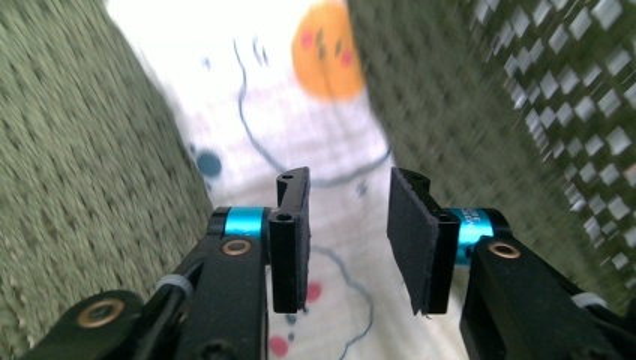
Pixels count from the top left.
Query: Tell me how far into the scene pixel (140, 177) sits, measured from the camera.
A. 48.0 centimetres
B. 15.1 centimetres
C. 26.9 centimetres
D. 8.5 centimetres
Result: B.
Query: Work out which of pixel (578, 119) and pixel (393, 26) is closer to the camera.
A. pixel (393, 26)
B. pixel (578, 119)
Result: B.
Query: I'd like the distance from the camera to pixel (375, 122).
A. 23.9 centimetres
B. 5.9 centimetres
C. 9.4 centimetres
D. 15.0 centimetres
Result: D.
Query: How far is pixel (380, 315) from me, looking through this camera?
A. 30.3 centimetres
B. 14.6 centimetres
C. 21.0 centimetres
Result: B.
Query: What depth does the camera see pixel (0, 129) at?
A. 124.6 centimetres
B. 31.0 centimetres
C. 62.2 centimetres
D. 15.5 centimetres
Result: D.
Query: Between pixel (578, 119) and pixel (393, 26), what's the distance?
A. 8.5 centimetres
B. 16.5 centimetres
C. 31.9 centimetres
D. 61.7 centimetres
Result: A.
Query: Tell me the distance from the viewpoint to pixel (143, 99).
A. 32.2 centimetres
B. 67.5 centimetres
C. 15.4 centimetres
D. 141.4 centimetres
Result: C.
